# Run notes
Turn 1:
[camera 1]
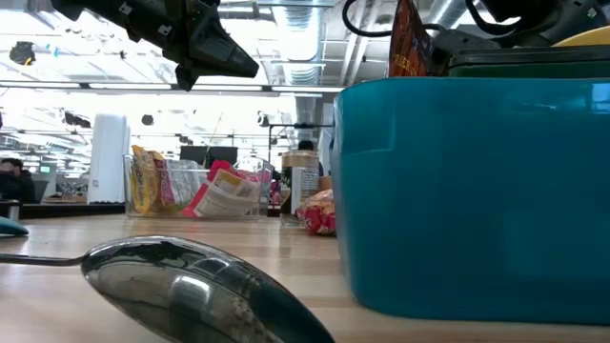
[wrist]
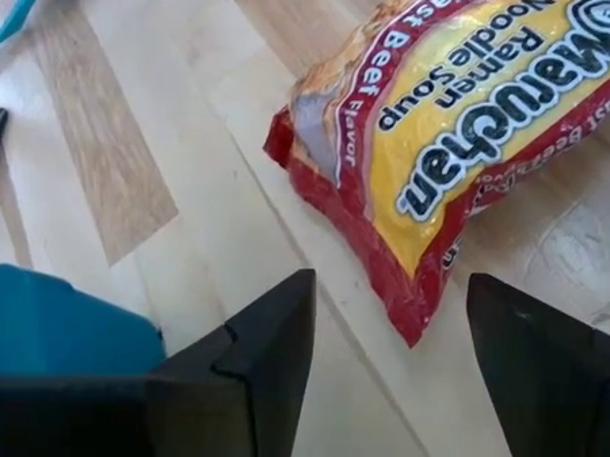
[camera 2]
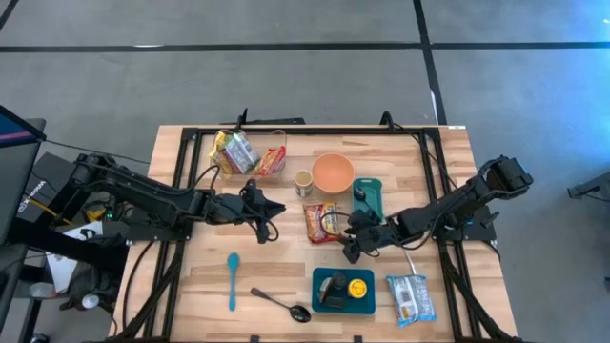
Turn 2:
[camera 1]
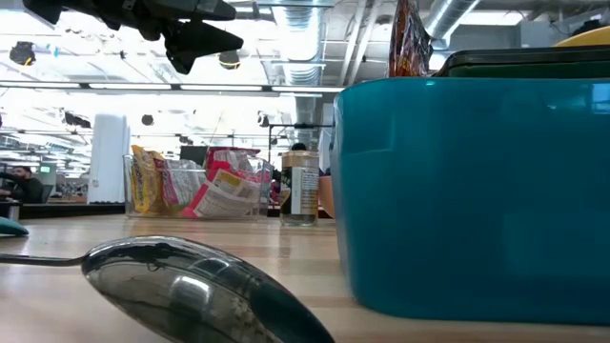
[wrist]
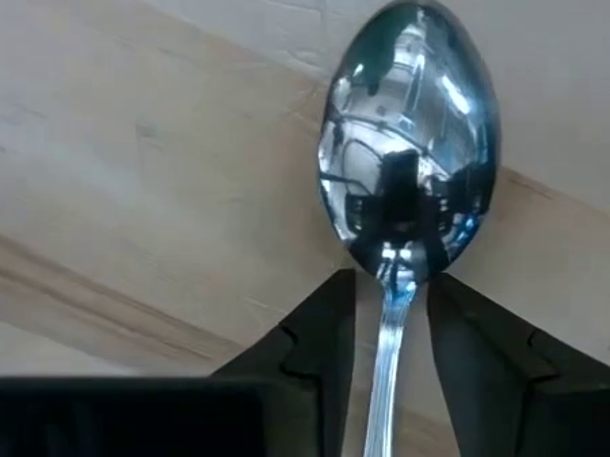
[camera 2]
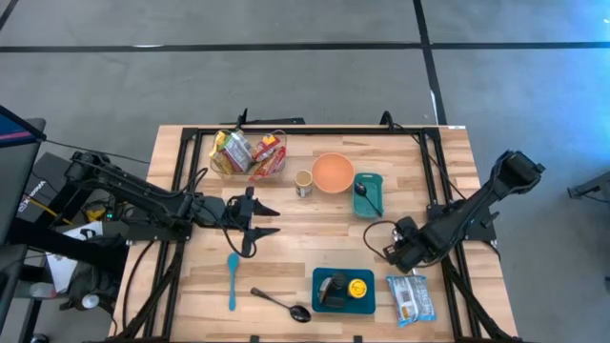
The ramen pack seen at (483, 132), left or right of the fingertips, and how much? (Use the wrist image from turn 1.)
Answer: 1 inch right
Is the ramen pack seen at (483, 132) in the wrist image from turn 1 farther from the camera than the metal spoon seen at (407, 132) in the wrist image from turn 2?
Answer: yes
